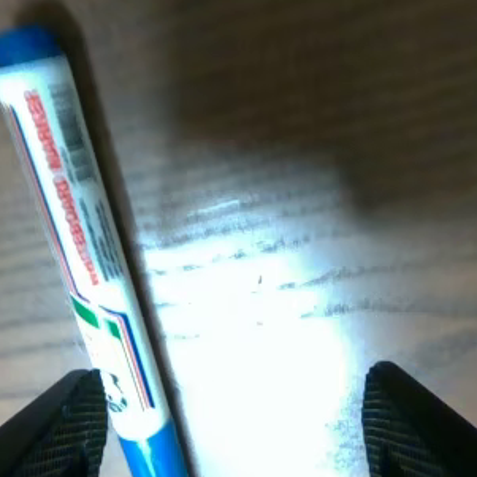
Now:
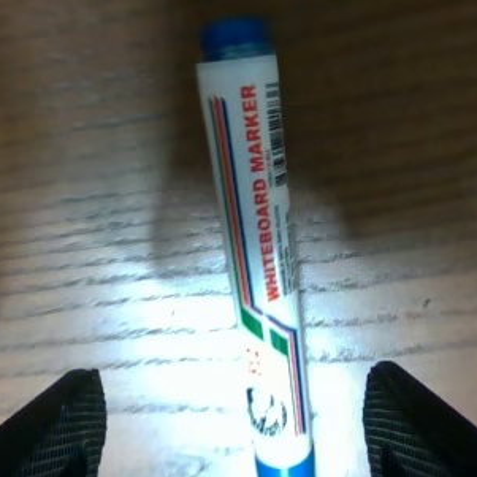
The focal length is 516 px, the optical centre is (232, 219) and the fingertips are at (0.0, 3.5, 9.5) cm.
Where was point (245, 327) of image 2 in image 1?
[79, 316]
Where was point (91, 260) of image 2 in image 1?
out of view
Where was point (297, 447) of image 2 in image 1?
[150, 420]
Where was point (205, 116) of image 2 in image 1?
[6, 120]
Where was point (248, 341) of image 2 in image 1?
[84, 328]
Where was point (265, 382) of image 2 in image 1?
[105, 363]
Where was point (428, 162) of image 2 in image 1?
[236, 148]
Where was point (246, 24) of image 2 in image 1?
[23, 31]
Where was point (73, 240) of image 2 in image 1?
out of view
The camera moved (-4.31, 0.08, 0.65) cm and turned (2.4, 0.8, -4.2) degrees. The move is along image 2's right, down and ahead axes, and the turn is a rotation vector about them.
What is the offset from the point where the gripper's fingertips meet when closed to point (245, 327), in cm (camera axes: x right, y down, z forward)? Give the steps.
Same point in image 1: (79, 316)
Lens distortion: small
Without the rotation = (79, 316) rotated by (-2.4, -0.8, 4.2) degrees = (62, 327)
Parallax in x = 62 - 245 = -183 px
Pixels from centre = 62 - 232 = -170 px
Depth = (focal length * move right - pixels from centre * move ahead) / parallax = (516 * (-4.31) - (-170) * 0.65) / (-183) = (-2223.96 - (-110.5)) / (-183) = -2113.46 / (-183) = 11.5 cm
Right of the camera = (x - centre x) * depth / focal length = (245 - 232) * 11.5 / 516 = 0.3 cm
Down from the camera = (y - centre y) * depth / focal length = (327 - 219) * 11.5 / 516 = 2.4 cm
From the fingertips = (right, down, depth) - fingertips = (0.3, 2.4, 11.5) - (0.0, 3.5, 9.5) = (0.3, -1.1, 2.0) cm
Between the fingers? no
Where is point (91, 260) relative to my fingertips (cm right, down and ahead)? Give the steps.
Same point in image 1: out of view, so can't triangulate
Depth: about 12.7 cm
Right of the camera = (x - centre x) * depth / focal length = (91 - 232) * 12.7 / 516 = -3.5 cm
Down from the camera = (y - centre y) * depth / focal length = (260 - 219) * 12.7 / 516 = 1.0 cm
From the fingertips = (right, down, depth) - fingertips = (-3.5, 1.0, 12.7) - (0.0, 3.5, 9.5) = (-3.5, -2.5, 3.2) cm
Between the fingers? no
